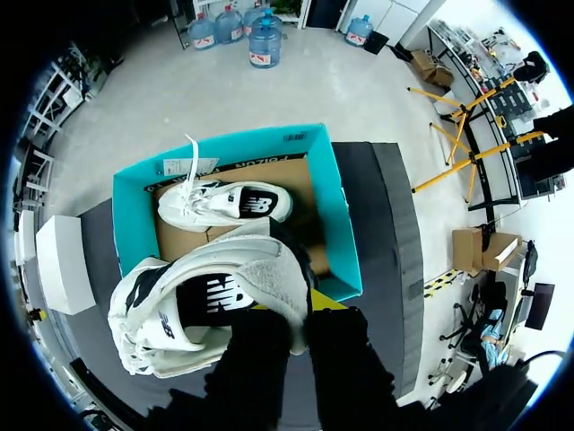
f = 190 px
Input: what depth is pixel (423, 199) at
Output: Roughly 1364 millimetres from the viewpoint.
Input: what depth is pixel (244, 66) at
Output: Roughly 1224 millimetres from the viewpoint.
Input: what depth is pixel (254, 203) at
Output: Roughly 359 millimetres from the viewpoint.
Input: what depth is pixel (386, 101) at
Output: Roughly 1419 millimetres from the viewpoint.
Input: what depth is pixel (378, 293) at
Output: Roughly 437 millimetres from the viewpoint.
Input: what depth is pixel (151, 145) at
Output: Roughly 1045 millimetres from the viewpoint.
